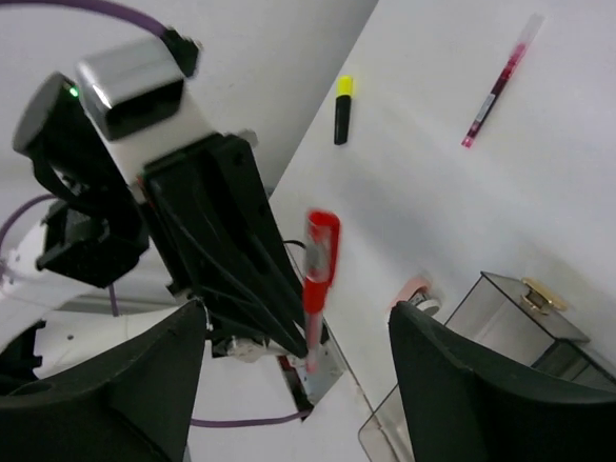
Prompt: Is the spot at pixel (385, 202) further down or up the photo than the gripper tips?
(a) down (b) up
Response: (b)

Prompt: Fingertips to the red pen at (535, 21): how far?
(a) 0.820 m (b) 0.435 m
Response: (b)

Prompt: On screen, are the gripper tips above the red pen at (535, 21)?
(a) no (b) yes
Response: (a)

